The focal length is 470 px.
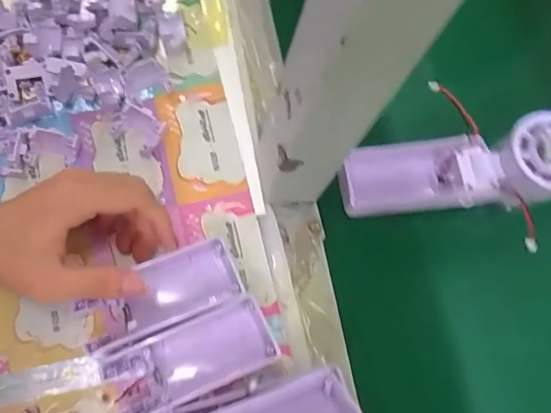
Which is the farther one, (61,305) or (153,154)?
(153,154)

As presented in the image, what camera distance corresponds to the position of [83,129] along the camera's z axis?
34.8cm

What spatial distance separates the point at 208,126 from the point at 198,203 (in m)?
0.06

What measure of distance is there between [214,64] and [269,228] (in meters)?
0.14

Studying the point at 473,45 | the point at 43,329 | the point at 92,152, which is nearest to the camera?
the point at 43,329

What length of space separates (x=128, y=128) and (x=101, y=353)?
168mm

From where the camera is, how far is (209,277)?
0.32m

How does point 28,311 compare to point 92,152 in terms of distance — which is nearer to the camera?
point 28,311

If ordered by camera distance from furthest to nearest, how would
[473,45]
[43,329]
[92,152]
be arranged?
[473,45]
[92,152]
[43,329]

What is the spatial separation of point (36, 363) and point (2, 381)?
24 millimetres

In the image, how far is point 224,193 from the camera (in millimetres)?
345

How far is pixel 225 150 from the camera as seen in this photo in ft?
1.17

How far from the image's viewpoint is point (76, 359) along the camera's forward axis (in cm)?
29.2

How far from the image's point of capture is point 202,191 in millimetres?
344

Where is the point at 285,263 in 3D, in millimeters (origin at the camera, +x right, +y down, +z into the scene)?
(4, 41, 340)

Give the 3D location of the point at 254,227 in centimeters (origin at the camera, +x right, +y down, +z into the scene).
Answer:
(-1.8, 1.6, 34.3)

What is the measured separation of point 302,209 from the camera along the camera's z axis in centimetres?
36.1

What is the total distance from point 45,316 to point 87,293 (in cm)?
6.1

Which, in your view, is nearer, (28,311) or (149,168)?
(28,311)

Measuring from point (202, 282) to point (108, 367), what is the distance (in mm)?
83

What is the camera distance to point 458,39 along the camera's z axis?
2.163ft

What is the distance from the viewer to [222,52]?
377mm

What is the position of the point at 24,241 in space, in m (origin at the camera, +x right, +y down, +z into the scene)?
(-0.144, 0.020, 0.250)
